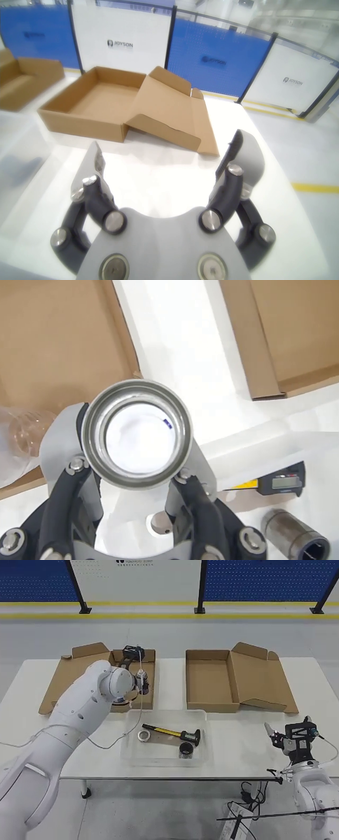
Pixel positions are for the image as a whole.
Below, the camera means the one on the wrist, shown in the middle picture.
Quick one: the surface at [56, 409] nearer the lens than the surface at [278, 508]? yes
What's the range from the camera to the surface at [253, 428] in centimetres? That's 31.2 cm.
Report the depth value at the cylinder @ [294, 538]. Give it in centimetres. Roughly 26.4 cm from the viewpoint.
